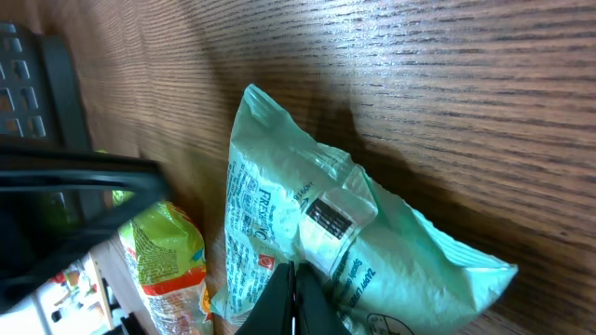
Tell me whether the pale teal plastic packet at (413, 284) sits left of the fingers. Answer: no
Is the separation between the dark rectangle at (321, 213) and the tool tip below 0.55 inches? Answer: no
